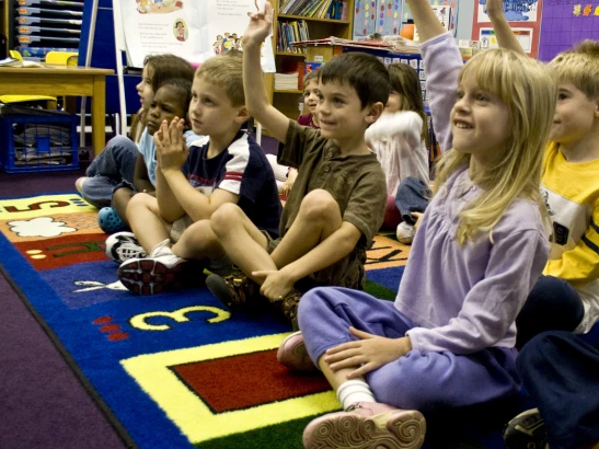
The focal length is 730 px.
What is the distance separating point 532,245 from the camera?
1.17m

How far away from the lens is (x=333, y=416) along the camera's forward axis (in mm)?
1083

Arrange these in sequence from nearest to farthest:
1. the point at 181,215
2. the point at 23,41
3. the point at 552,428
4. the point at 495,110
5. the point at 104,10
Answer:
the point at 552,428 < the point at 495,110 < the point at 181,215 < the point at 104,10 < the point at 23,41

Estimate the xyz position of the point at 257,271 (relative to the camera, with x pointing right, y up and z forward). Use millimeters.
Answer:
(-98, -110, 1732)

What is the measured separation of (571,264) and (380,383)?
0.60 meters

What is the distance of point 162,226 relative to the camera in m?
2.18

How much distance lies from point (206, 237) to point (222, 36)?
2.43 meters

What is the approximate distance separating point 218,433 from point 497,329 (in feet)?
1.61

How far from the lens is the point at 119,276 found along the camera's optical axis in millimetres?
1932

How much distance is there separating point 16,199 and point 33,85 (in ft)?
2.38

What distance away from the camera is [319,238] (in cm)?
170

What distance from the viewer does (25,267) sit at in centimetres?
218

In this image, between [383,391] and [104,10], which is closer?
[383,391]

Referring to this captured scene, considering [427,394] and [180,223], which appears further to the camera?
[180,223]

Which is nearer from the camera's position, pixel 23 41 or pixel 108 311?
pixel 108 311

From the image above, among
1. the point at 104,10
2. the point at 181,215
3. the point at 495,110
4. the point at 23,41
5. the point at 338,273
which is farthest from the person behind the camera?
the point at 23,41

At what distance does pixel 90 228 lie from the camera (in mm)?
2708

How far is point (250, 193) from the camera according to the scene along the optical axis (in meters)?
1.93

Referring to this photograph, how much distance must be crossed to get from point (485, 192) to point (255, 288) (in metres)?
0.74

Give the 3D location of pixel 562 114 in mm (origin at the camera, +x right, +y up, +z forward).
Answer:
(595, 249, 1612)

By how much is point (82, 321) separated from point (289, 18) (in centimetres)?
488

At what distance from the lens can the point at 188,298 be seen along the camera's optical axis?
1.93m

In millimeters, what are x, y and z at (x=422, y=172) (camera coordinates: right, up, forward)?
(497, 211, 2916)
